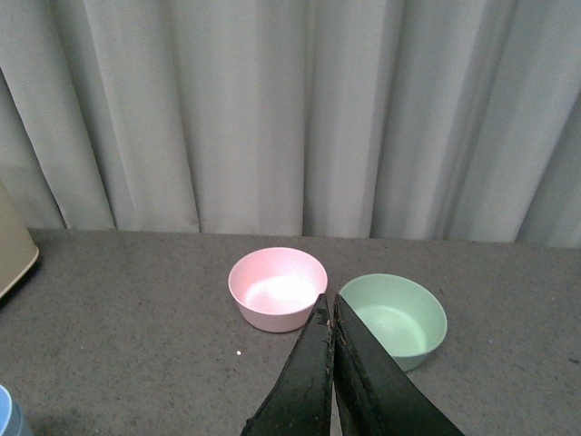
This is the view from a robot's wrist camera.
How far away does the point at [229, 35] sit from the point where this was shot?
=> 43.8 centimetres.
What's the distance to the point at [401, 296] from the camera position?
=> 44.3 centimetres.
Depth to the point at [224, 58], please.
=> 45.5 centimetres.
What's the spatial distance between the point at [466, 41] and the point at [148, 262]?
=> 52.6 centimetres.
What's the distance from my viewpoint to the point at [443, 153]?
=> 52.5 centimetres.
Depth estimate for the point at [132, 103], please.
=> 47.3 centimetres.
